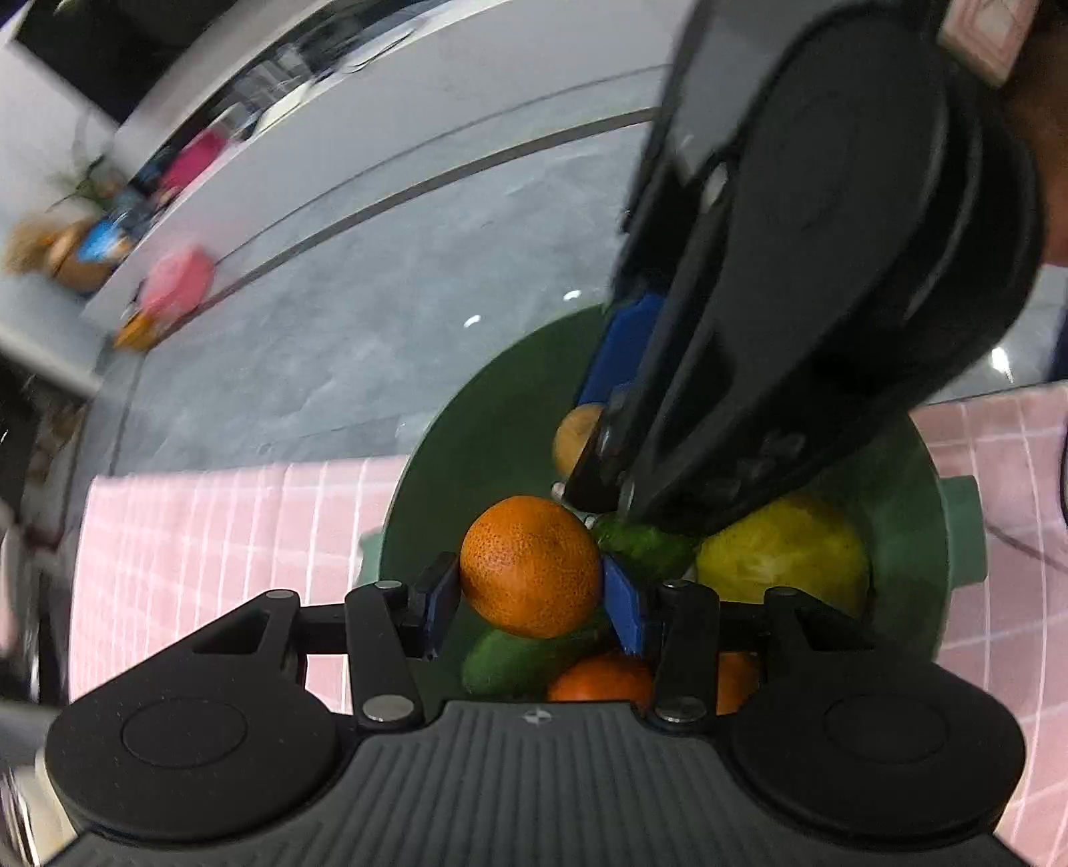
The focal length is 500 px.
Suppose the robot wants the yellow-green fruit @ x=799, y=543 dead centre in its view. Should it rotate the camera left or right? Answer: right
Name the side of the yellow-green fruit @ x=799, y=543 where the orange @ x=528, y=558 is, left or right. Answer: left
